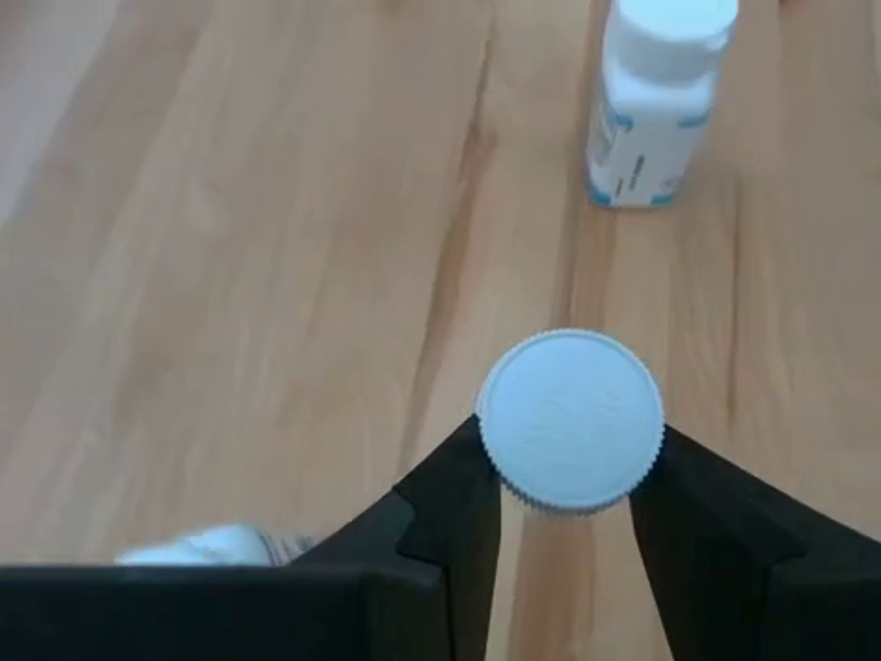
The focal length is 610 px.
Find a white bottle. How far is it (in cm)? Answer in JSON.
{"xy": [664, 34], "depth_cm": 18.1}
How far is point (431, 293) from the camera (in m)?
0.239
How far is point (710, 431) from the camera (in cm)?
21.9
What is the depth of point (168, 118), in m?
0.273
